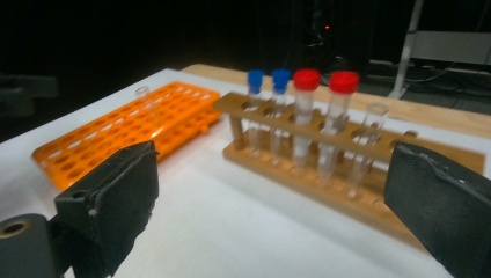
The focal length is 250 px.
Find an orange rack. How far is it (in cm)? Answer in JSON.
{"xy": [166, 117], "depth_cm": 35.6}
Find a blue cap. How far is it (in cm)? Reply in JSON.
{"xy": [255, 75], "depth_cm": 24.8}
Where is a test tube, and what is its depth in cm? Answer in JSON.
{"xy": [343, 80], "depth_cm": 19.4}
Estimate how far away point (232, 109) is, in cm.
27.3
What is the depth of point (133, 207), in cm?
7.4
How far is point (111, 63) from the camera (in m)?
1.139
